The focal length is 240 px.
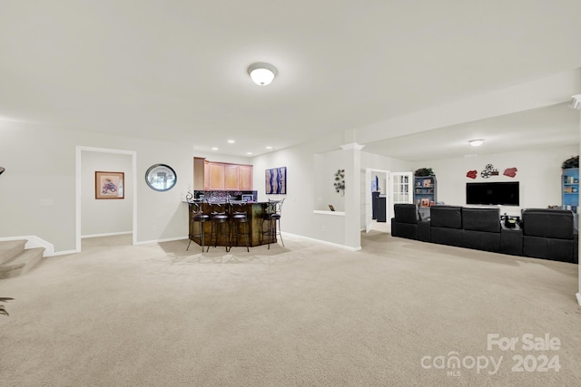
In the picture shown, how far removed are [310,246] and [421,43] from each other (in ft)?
14.0

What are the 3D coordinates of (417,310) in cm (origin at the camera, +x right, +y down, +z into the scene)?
(133, 123, 251)

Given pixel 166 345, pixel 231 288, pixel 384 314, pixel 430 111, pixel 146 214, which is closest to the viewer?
pixel 166 345

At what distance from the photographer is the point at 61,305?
2604 millimetres

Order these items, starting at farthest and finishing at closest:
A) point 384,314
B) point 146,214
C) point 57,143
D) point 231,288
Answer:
point 146,214 > point 57,143 > point 231,288 > point 384,314

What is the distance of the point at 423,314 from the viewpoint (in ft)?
7.98

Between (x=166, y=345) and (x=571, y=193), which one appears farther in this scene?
(x=571, y=193)

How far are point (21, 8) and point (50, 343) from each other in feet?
8.47

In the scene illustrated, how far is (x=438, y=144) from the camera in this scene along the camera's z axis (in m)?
6.30

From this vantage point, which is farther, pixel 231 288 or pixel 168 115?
pixel 168 115

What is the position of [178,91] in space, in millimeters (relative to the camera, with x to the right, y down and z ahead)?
(-1462, -1326, 3107)

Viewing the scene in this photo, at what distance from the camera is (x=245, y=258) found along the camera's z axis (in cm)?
445

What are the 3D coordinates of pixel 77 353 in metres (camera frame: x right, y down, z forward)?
(-1.65, 1.24, 1.85)

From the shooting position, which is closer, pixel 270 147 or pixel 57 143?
pixel 57 143

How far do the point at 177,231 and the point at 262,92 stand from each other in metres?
4.72

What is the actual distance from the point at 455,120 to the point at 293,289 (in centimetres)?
335

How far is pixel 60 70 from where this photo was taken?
2566mm

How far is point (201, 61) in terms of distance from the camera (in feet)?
7.88

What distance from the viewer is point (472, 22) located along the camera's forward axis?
1.86 m

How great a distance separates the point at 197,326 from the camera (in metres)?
2.21

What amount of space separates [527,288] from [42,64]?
20.2ft

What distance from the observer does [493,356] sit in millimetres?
1827

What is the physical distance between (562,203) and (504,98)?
21.1 feet
